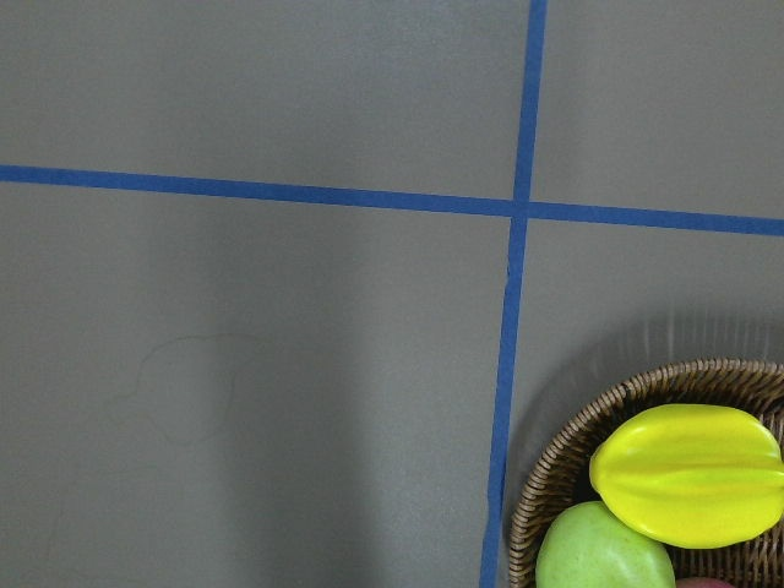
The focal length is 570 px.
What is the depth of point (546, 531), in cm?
32.8
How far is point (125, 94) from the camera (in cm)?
34.5
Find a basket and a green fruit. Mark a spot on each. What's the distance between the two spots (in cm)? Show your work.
Basket: pixel (750, 386), depth ≈ 32.1 cm
Green fruit: pixel (589, 550), depth ≈ 30.0 cm
Gap across the image ≈ 13.0 cm
Depth gap = 32.1 − 30.0 = 2.1 cm
Straight-line distance = √(gap across the image² + depth gap²) = √(13.0² + 2.1²) = 13.2 cm
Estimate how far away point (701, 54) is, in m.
0.334
